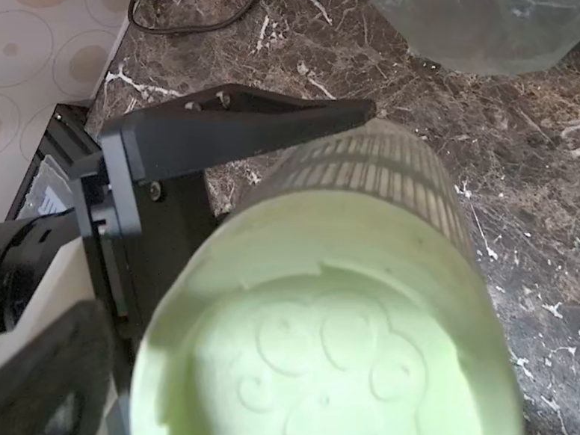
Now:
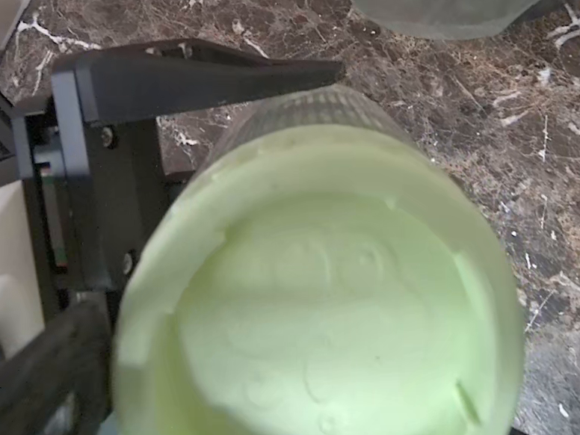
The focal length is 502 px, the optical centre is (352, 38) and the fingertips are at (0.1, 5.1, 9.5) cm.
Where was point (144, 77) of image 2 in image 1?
[186, 132]
